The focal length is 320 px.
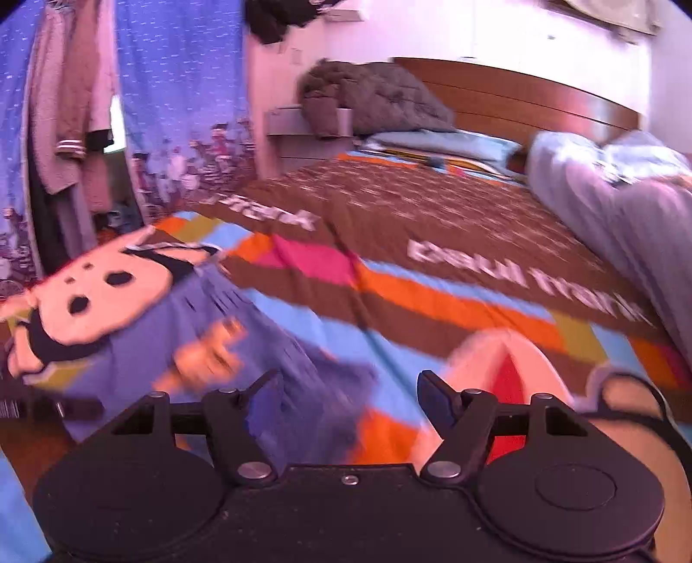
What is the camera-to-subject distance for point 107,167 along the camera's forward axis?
30.27 inches

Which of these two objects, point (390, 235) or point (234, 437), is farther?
point (390, 235)

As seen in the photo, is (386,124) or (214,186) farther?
(386,124)

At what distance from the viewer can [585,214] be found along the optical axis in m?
0.584

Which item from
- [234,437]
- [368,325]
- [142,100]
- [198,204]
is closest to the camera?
[234,437]

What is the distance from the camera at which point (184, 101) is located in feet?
2.693

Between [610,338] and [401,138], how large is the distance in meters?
1.245

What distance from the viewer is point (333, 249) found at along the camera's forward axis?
1.510 ft

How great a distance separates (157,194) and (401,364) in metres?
0.954

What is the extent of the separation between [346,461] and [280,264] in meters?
0.286

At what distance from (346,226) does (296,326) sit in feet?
0.894

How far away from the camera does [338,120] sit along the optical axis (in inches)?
47.71

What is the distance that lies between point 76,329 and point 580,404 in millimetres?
506

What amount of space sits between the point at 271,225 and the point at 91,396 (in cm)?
39.8

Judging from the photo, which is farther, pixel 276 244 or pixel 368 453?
pixel 276 244

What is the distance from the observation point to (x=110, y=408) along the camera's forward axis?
0.179 meters

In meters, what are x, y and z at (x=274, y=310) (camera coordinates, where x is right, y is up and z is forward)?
(-0.080, -0.011, 0.324)

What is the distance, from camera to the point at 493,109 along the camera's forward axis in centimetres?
135.5

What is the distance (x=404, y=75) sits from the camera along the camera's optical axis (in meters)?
1.383

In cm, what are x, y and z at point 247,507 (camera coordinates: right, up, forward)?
(-1.8, -3.6, 4.6)

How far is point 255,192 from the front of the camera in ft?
2.113

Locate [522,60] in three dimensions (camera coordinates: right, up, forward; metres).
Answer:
(0.932, 1.312, 1.225)

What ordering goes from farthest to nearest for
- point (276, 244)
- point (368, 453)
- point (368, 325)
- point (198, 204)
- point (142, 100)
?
1. point (142, 100)
2. point (198, 204)
3. point (276, 244)
4. point (368, 325)
5. point (368, 453)
